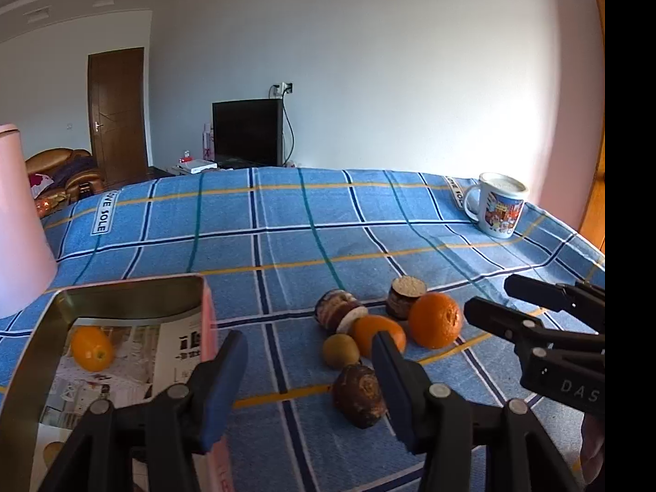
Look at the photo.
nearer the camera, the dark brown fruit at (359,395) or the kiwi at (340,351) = The dark brown fruit
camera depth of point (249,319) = 230 millimetres
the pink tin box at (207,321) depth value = 171 millimetres
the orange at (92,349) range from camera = 151 millimetres
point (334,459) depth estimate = 125 millimetres
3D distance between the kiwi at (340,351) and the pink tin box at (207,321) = 92 millimetres
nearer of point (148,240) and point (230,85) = Point (148,240)
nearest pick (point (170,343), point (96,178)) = Point (170,343)
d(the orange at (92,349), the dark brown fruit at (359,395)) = 187 millimetres
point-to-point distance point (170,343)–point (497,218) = 503 millimetres
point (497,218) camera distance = 397 millimetres
